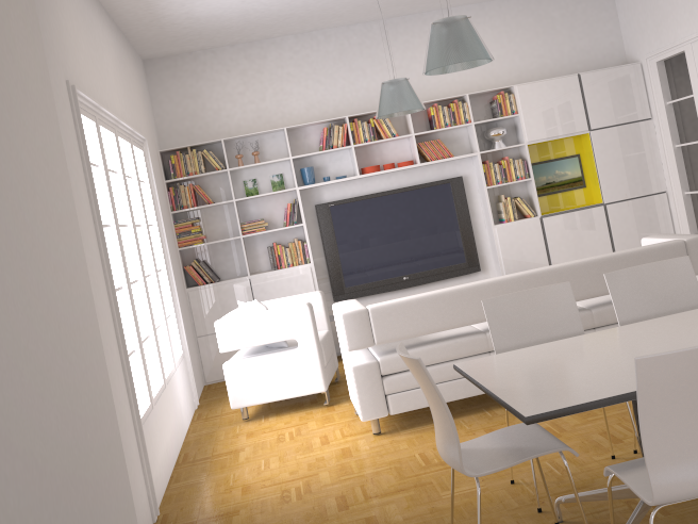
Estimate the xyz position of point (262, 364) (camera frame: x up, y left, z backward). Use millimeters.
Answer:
(-807, 682, -7587)

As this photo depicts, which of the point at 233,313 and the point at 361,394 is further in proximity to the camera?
the point at 233,313

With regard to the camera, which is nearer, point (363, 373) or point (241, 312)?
point (363, 373)

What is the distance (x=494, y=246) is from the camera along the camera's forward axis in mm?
10282

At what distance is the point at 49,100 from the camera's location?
383 centimetres

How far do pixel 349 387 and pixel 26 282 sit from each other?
13.4 feet

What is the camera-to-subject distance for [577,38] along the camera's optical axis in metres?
10.6

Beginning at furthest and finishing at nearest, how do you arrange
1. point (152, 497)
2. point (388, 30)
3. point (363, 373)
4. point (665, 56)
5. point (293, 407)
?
point (388, 30)
point (665, 56)
point (293, 407)
point (363, 373)
point (152, 497)

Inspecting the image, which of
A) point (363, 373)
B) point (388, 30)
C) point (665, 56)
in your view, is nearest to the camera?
point (363, 373)

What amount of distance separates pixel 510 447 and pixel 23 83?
2.29 meters

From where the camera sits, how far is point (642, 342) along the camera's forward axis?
3961mm

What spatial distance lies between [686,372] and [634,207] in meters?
7.90

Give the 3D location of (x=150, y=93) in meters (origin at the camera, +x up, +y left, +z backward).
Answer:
(1.82, 2.13, -10.18)

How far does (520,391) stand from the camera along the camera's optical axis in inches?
139

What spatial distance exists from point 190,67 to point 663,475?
8.28 metres

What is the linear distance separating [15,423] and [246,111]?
26.1 feet

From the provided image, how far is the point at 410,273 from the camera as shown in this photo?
10.3m

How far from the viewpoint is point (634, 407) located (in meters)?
3.81

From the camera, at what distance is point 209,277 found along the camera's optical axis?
999cm

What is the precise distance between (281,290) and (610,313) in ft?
14.4

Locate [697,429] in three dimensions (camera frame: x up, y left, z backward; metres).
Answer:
(-0.50, -1.05, -2.83)

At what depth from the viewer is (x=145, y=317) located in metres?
6.98

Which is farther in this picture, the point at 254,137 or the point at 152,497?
the point at 254,137
